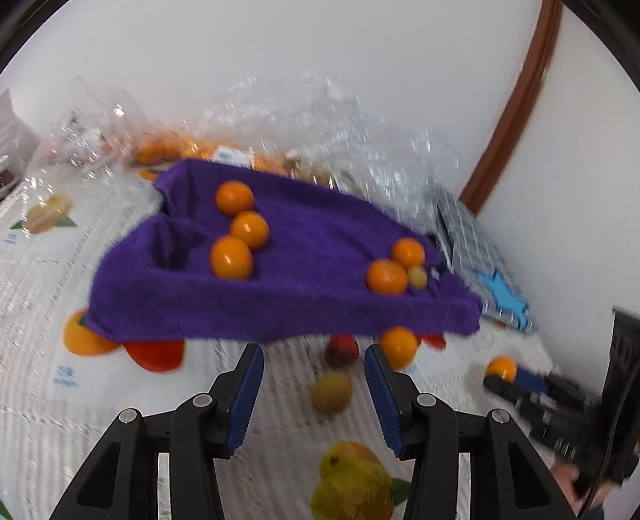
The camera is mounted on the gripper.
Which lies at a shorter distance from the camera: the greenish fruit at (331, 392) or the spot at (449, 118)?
the greenish fruit at (331, 392)
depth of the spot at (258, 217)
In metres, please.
roughly 0.222 metres
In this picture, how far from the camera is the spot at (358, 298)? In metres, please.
roughly 0.182 metres
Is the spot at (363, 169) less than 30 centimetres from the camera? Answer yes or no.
no
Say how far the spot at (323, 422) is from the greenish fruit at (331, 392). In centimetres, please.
roughly 2.2 centimetres
